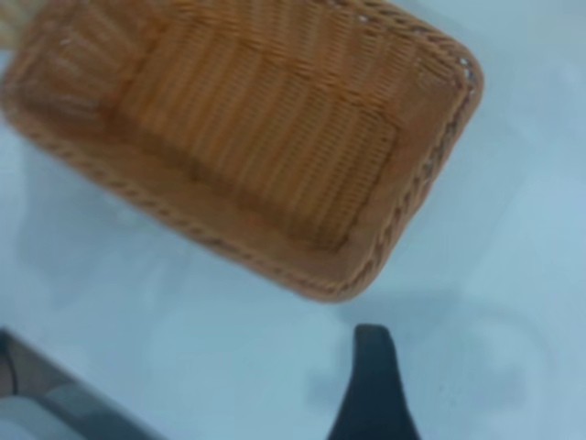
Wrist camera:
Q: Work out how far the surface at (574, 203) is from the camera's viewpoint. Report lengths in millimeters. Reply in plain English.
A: The surface at (574, 203) sits 439 millimeters from the camera.
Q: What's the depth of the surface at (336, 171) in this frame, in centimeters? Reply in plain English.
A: In this image, the depth of the surface at (336, 171) is roughly 44.3 centimeters.
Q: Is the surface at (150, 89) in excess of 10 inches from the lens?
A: Yes
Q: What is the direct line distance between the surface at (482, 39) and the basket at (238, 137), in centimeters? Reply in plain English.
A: In the real scene, the surface at (482, 39) and the basket at (238, 137) are separated by 21.7 centimeters, point to point.
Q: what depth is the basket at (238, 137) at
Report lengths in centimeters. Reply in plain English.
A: The basket at (238, 137) has a depth from the camera of 45.4 centimeters.
